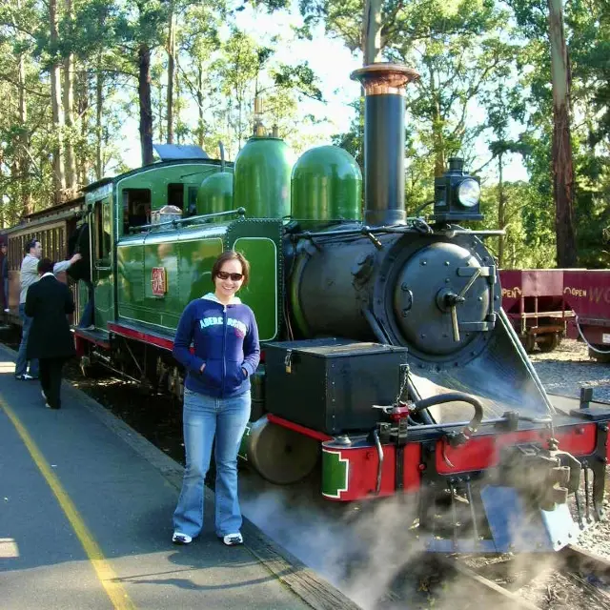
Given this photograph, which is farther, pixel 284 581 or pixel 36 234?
pixel 36 234

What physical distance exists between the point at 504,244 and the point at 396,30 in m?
19.5

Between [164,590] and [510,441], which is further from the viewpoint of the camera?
[510,441]

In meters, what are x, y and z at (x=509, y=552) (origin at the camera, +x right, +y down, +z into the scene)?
(1.12, 1.35, 4.05)

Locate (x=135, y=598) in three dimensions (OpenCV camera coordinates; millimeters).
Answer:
(-800, 1385, 3508)

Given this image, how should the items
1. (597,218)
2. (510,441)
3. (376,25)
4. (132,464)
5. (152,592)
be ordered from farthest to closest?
1. (597,218)
2. (376,25)
3. (132,464)
4. (510,441)
5. (152,592)

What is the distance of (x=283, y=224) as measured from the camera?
5.63 meters

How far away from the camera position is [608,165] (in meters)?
24.3

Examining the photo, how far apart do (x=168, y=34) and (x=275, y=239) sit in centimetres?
2586

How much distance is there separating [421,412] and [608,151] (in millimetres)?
24436

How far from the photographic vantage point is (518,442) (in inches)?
169

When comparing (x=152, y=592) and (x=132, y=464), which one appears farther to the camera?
(x=132, y=464)

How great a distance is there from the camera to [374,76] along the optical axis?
5270 mm

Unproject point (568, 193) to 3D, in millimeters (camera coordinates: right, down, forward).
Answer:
(6070, -2579, 17094)

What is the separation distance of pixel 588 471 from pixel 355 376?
75.7 inches

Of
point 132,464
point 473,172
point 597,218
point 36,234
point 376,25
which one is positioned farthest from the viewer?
point 473,172

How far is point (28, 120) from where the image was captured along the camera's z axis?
42.7 metres

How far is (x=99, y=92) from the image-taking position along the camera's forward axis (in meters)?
39.4

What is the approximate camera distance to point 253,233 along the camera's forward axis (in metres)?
5.39

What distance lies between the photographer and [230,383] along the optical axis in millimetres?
4094

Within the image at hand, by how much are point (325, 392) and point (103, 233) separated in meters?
5.99

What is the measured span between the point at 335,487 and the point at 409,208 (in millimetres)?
23836

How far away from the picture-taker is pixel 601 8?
81.3ft
